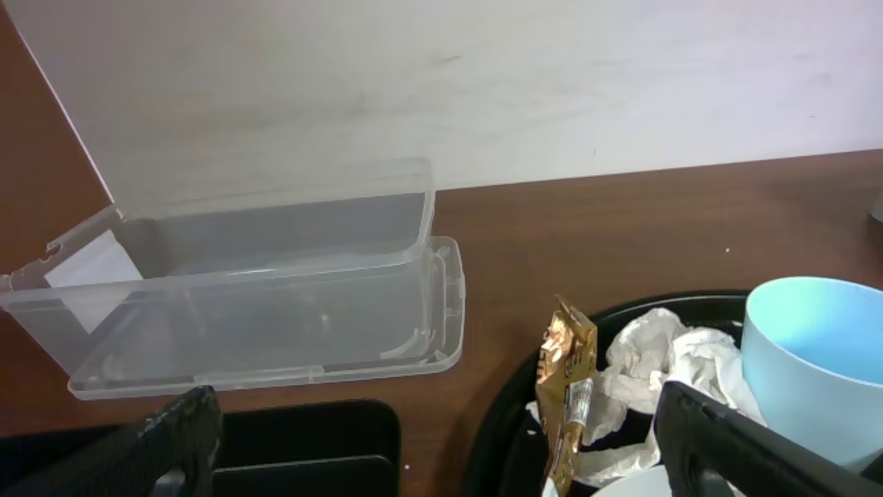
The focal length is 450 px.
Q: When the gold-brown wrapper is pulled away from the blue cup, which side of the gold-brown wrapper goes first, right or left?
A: left
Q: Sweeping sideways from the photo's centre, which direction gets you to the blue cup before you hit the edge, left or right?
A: right
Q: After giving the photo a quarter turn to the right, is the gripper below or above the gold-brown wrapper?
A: above
